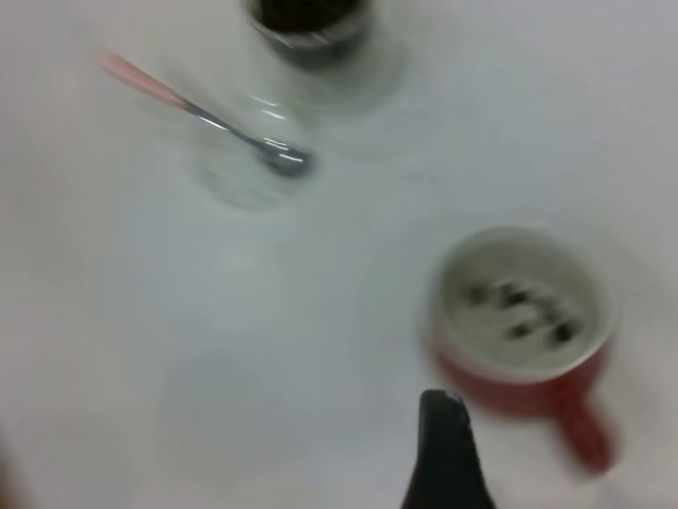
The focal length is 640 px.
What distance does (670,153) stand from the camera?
389 millimetres

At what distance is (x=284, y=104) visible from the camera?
18.41 inches

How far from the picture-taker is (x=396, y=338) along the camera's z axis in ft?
1.258

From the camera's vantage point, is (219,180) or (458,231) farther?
(219,180)

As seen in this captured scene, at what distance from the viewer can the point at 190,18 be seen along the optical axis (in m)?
0.521

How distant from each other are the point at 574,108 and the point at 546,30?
68 mm

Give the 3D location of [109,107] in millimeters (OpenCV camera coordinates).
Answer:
(-173, -118, 503)

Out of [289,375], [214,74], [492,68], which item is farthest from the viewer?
[214,74]

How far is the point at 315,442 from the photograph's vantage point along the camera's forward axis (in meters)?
0.370

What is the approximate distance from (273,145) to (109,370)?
0.612 feet

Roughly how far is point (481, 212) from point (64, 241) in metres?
0.292

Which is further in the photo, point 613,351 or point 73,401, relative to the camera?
point 73,401

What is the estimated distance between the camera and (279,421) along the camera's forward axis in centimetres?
37.9

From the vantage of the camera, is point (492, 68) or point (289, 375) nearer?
point (289, 375)

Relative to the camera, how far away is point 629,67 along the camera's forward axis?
1.377ft

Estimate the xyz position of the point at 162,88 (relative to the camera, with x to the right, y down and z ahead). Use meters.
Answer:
(-0.131, -0.132, 0.499)

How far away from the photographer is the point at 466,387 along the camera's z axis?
0.350m

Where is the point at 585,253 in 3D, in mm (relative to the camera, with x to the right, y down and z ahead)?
(146, -3, 375)

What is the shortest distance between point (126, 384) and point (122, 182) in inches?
5.93

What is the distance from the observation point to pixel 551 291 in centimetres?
35.8

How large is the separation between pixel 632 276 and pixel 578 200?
0.056 m

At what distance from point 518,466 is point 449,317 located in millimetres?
85

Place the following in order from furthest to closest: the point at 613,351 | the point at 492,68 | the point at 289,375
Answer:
the point at 492,68
the point at 289,375
the point at 613,351
